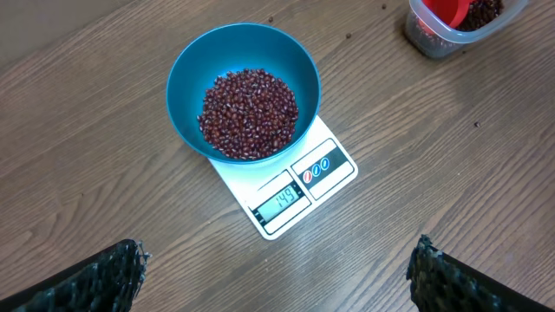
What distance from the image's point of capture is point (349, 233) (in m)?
0.364

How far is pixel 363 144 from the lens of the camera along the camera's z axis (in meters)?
0.395

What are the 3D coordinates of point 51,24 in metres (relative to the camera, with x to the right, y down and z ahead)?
(-0.361, -0.211, 0.443)

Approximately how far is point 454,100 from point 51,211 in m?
0.583

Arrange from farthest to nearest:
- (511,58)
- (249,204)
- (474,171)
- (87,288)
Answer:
(511,58)
(474,171)
(249,204)
(87,288)

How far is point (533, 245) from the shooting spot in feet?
1.187

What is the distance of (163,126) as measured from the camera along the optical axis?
40.0 centimetres

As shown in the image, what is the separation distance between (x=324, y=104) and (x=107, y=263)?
367mm

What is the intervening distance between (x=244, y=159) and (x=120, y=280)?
0.252 metres

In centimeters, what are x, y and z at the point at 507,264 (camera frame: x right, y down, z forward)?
(29.3, 13.8, 35.6)

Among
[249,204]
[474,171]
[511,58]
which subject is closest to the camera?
[249,204]

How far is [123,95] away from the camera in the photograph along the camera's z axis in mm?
412

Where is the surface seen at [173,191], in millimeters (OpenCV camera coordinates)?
(-141, 47, 375)

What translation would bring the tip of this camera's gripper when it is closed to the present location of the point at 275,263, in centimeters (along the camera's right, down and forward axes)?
(-0.3, 9.9, 25.8)

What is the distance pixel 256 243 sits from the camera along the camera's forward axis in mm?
359

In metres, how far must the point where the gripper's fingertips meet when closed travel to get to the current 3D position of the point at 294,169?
0.270

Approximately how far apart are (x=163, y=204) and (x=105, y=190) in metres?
0.082

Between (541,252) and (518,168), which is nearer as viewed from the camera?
(541,252)

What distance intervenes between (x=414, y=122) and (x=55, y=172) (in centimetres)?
50.8

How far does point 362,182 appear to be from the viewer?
0.381m

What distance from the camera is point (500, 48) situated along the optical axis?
17.21 inches

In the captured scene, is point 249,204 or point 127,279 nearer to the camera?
point 127,279

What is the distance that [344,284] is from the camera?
0.348 metres

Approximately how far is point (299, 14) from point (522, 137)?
37.8 centimetres

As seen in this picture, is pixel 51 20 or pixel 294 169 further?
pixel 51 20

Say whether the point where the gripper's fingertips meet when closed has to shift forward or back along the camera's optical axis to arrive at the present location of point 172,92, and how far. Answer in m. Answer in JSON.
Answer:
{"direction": "forward", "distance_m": 0.211}

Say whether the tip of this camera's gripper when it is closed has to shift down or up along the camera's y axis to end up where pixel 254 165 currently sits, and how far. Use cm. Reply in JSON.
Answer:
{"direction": "up", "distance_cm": 2.2}
